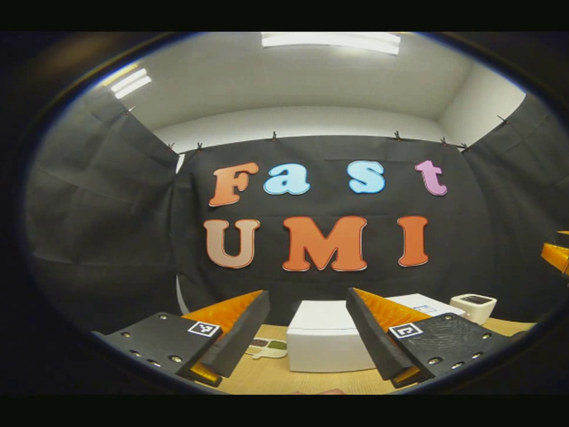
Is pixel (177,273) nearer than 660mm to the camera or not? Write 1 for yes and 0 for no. 0
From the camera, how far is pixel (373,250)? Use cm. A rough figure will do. Roughly 73cm from the viewpoint.
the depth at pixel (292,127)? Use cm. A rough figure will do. Close to 133cm.
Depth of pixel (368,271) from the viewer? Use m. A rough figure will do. I'd say 0.71m.
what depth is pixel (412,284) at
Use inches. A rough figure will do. Close to 24in.
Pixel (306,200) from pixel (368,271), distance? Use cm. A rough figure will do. Straight line: 44cm.
